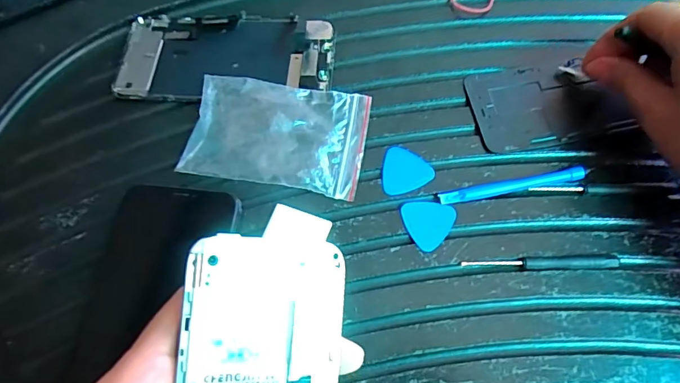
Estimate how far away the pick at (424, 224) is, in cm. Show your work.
Edge pixels: (400, 214), (456, 214)
Real span across the view ≈ 3.2 cm
Apparent span = 456 - 400 = 56 px
Focal length ≈ 450 px
Distance from the camera = focal length * real span / apparent span = 450 * 3.2 / 56 = 25.7 cm
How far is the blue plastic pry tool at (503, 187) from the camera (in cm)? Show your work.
Edge pixels: (439, 200), (587, 171)
Real span across the view ≈ 8.7 cm
Apparent span = sqrt((587 - 439)^2 + (200 - 171)^2) = 151 px
Distance from the camera = focal length * real span / apparent span = 450 * 8.7 / 151 = 25.9 cm
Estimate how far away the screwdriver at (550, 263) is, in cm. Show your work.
Edge pixels: (460, 264), (621, 261)
Real span across the view ≈ 8.7 cm
Apparent span = sqrt((621 - 460)^2 + (264 - 261)^2) = 161 px
Distance from the camera = focal length * real span / apparent span = 450 * 8.7 / 161 = 24.3 cm
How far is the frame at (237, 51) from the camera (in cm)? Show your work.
Edge pixels: (121, 60), (334, 53)
Real span across the view ≈ 14.7 cm
Apparent span = sqrt((334 - 121)^2 + (60 - 53)^2) = 213 px
Distance from the camera = focal length * real span / apparent span = 450 * 14.7 / 213 = 31.1 cm
